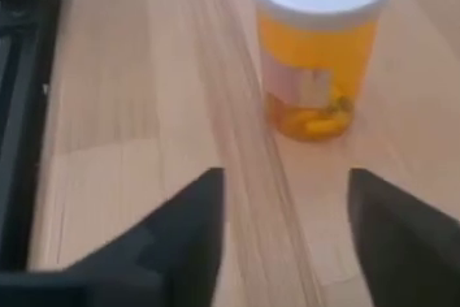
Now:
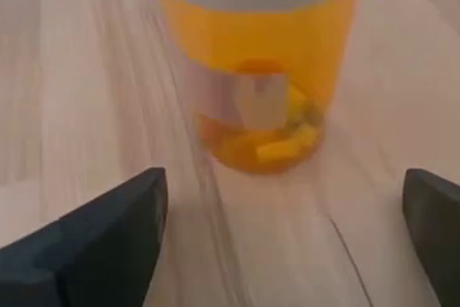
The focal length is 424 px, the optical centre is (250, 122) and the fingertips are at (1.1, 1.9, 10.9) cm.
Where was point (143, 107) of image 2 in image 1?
[226, 95]
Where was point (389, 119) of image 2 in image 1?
[400, 114]
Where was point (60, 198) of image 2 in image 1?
[172, 152]
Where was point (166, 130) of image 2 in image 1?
[243, 111]
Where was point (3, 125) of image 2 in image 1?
[129, 100]
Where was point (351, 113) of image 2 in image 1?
[373, 107]
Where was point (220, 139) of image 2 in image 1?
[281, 117]
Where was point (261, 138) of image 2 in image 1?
[310, 117]
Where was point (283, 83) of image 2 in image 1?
[329, 78]
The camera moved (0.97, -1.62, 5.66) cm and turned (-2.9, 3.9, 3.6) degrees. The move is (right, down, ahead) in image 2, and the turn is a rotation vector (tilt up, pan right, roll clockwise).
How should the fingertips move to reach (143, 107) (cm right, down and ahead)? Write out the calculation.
In image 1: (226, 95)
Lens distortion: small
Corrected for the turn = (226, 95) rotated by (2.9, -3.9, -3.6) degrees = (194, 76)
Disparity in x = 194 - 143 = 51 px
Pixels from centre = 194 - 250 = -56 px
Depth = (focal length * move right - pixels from centre * move ahead) / disparity = (424 * 0.97 - (-56) * 5.66) / 51 = (411.28 - (-316.96)) / 51 = 728.24 / 51 = 14.3 cm
Right of the camera = (x - centre x) * depth / focal length = (143 - 250) * 14.3 / 424 = -3.6 cm
Down from the camera = (y - centre y) * depth / focal length = (107 - 122) * 14.3 / 424 = -0.5 cm
From the fingertips = (right, down, depth) - fingertips = (-3.6, -0.5, 14.3) - (1.1, 1.9, 10.9) = (-4.7, -2.4, 3.4) cm
Is that point where the fingertips would close? no
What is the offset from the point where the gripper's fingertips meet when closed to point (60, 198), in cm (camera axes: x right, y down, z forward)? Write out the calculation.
In image 1: (172, 152)
Lens distortion: small
Corrected for the turn = (172, 152) rotated by (2.9, -3.9, -3.6) degrees = (143, 137)
Disparity in x = 143 - 60 = 83 px
Pixels from centre = 143 - 250 = -107 px
Depth = (focal length * move right - pixels from centre * move ahead) / disparity = (424 * 0.97 - (-107) * 5.66) / 83 = (411.28 - (-605.62)) / 83 = 1016.9 / 83 = 12.3 cm
Right of the camera = (x - centre x) * depth / focal length = (60 - 250) * 12.3 / 424 = -5.5 cm
Down from the camera = (y - centre y) * depth / focal length = (198 - 122) * 12.3 / 424 = 2.2 cm
From the fingertips = (right, down, depth) - fingertips = (-5.5, 2.2, 12.3) - (1.1, 1.9, 10.9) = (-6.6, 0.3, 1.4) cm
Is that point where the fingertips would close? no
